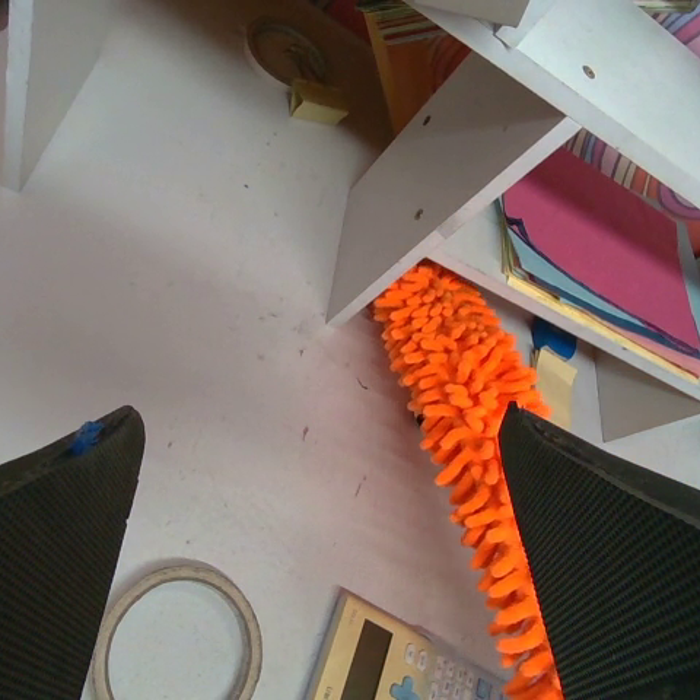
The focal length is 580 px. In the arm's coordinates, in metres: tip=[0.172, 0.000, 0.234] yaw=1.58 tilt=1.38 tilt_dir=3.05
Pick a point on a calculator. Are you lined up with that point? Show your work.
Calculator: at (376, 656)
Where the gripper would land if lowered straight down: (131, 541)
Offset right in the image ≈ 0.154 m
Offset up in the image ≈ -0.059 m
Image right, in the arm's axes = (cos(yaw), sin(yaw)) = (cos(1.58), sin(1.58)) = (-0.009, 1.000)
Image up, in the arm's axes = (-sin(yaw), cos(yaw)) = (-1.000, -0.009)
Move = offset right · image right + offset up · image up = 0.154 · (-0.009, 1.000) + (-0.059) · (-1.000, -0.009) = (0.058, 0.155) m
Goal = tip + move = (0.172, 0.000) + (0.058, 0.155) = (0.230, 0.155) m
Length of the move = √(0.058² + 0.155²) = 0.165 m
Lined up (within 0.02 m)? 0.165 ≥ 0.02, so no
